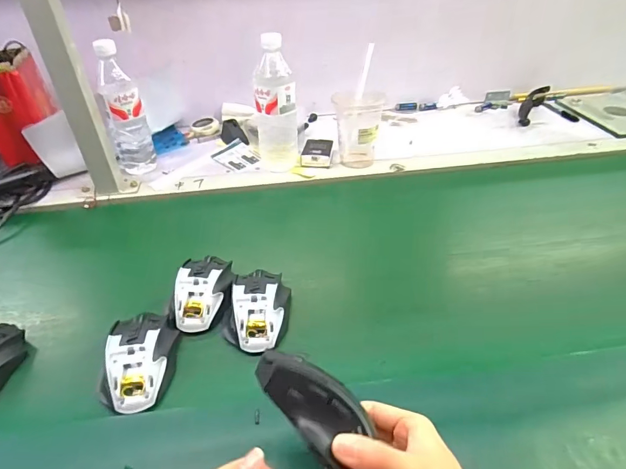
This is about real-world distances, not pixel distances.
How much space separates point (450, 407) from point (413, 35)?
0.733 m

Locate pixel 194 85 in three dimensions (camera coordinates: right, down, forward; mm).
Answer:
(-250, -312, 861)

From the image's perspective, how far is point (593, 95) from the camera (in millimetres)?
981

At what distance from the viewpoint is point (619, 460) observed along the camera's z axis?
0.355 meters

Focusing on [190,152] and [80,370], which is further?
[190,152]

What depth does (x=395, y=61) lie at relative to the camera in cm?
88.7

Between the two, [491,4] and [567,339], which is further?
[491,4]

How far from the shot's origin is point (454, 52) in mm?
904

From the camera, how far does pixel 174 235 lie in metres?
0.890

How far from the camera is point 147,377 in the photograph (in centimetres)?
40.3

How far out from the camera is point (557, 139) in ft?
2.733

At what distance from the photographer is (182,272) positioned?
1.635 ft

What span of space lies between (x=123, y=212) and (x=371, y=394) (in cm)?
63.1

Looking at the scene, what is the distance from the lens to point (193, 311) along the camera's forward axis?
0.476m

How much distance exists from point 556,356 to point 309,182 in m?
0.455

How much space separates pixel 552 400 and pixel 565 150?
551 mm

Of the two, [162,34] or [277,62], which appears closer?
[277,62]

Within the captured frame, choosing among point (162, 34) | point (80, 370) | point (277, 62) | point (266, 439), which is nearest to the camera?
point (266, 439)

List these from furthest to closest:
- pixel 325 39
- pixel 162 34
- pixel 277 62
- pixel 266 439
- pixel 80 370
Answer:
pixel 325 39 > pixel 162 34 > pixel 277 62 > pixel 80 370 > pixel 266 439

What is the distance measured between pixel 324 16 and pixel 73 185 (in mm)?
583

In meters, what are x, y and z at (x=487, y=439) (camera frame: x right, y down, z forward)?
(0.167, 0.197, 0.403)

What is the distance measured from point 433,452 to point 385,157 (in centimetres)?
58.5

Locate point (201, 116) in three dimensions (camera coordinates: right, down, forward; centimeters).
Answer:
(-24.6, -25.8, 89.7)
